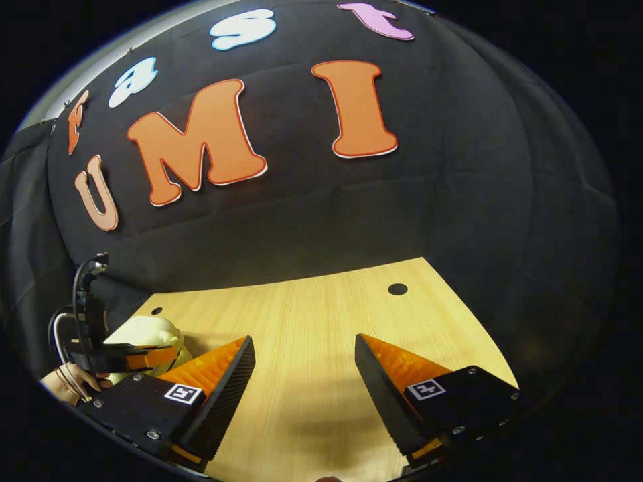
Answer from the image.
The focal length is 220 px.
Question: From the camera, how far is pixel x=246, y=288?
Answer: Looking through the camera, pixel x=246, y=288 is about 66.1 cm away.

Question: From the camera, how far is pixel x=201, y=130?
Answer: Looking through the camera, pixel x=201, y=130 is about 38.0 cm away.

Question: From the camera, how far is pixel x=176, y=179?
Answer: Looking through the camera, pixel x=176, y=179 is about 44.0 cm away.

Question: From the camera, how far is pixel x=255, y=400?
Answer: Looking through the camera, pixel x=255, y=400 is about 28.2 cm away.

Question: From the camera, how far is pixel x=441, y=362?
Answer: Looking through the camera, pixel x=441, y=362 is about 29.0 cm away.

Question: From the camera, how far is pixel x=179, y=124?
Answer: Looking through the camera, pixel x=179, y=124 is about 36.1 cm away.

